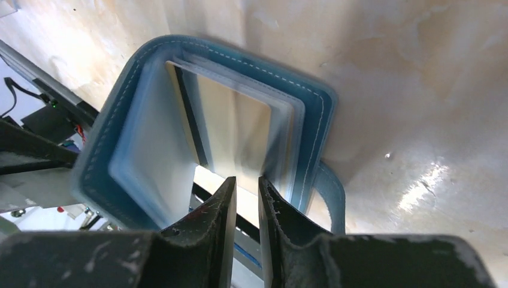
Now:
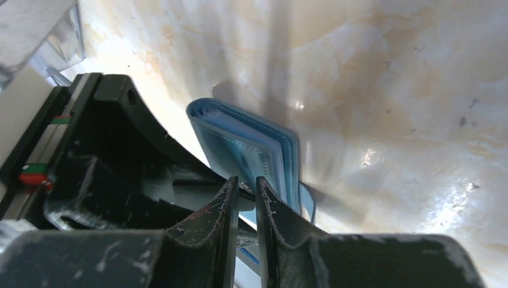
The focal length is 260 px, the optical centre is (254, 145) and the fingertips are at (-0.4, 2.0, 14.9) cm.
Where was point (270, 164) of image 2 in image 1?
[284, 137]
